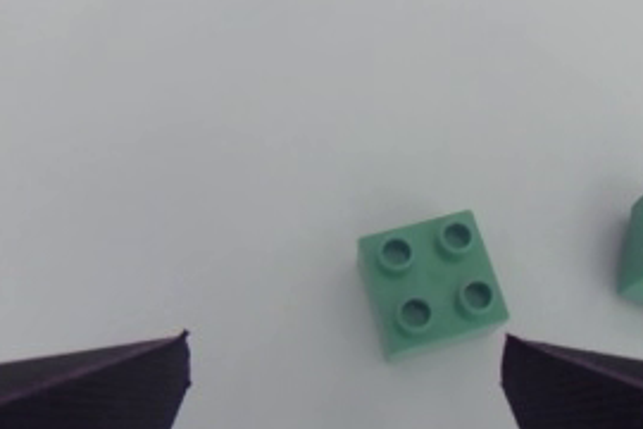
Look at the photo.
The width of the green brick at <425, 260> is 32mm.
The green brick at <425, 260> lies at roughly 136mm from the camera.
